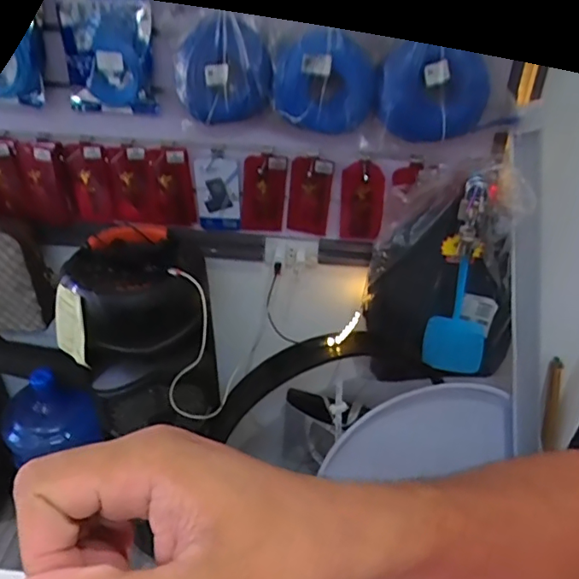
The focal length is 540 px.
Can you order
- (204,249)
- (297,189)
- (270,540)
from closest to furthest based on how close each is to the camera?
(270,540) → (297,189) → (204,249)

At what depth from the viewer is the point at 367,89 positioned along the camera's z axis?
0.810 meters

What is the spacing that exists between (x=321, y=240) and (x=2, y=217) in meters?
0.645

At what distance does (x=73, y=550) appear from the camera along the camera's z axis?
0.186 metres

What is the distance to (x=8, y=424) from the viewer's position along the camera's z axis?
4.331 feet

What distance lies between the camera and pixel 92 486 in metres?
0.183

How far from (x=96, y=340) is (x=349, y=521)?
795 millimetres

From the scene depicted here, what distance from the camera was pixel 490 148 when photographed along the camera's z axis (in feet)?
2.974

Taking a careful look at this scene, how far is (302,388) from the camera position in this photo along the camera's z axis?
1408 millimetres

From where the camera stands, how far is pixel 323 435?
139.1cm

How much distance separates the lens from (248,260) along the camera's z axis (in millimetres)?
1135

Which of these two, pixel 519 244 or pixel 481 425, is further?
pixel 481 425

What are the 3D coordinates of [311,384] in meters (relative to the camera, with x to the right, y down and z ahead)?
(0.056, 0.244, 1.370)

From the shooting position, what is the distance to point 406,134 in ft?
2.913

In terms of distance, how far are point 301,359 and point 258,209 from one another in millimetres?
311

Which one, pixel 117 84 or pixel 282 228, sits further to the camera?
pixel 282 228

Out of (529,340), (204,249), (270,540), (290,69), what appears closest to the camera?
(270,540)

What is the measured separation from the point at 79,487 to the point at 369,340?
0.988 metres

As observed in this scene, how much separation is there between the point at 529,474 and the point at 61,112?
0.973 meters

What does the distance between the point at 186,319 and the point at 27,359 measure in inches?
22.38

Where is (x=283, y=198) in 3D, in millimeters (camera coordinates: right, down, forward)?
(-12, -175, 1027)

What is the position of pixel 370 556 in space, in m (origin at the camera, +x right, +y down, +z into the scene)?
(0.032, 0.106, 0.213)

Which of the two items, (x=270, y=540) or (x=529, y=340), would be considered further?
(x=529, y=340)
